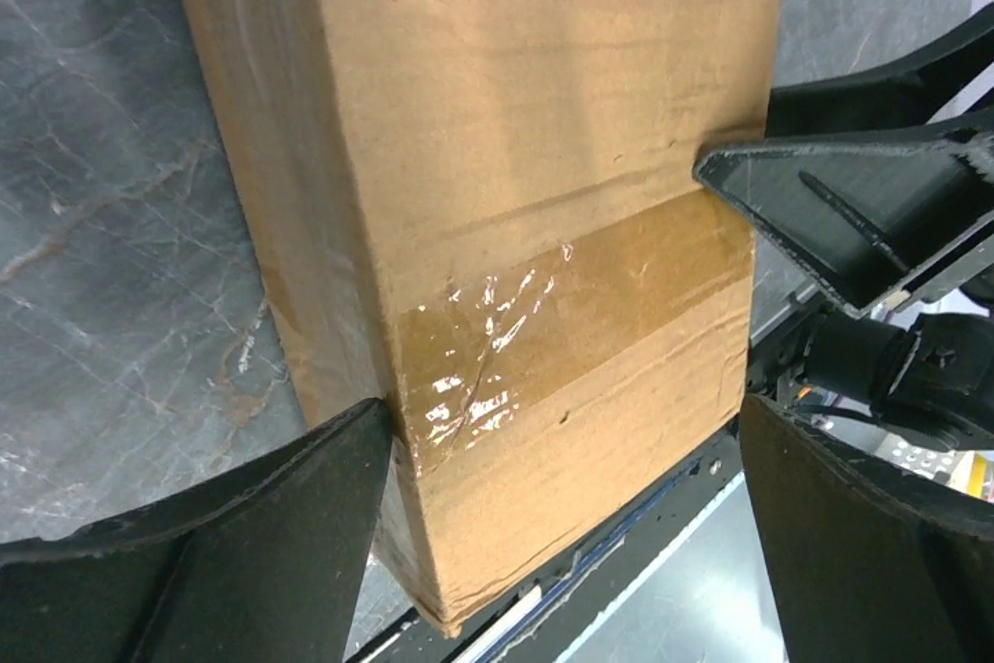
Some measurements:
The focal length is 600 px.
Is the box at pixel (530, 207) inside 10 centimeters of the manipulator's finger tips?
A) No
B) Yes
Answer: B) Yes
